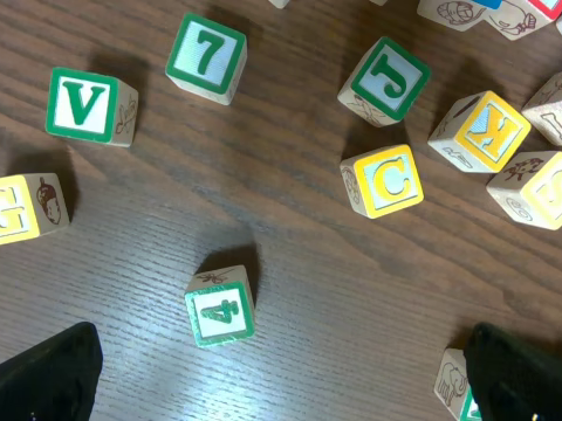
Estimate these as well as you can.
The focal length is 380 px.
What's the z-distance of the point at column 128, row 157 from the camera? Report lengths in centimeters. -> About 20.6 centimeters.
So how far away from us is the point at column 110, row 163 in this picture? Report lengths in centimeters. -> About 20.6 centimeters.
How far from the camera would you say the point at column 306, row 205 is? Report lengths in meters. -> About 0.216 meters.
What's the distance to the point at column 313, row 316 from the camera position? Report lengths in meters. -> About 0.224 meters.
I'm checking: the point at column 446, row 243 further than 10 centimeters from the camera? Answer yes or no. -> Yes.
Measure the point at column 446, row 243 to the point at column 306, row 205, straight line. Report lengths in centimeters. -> About 8.7 centimeters.
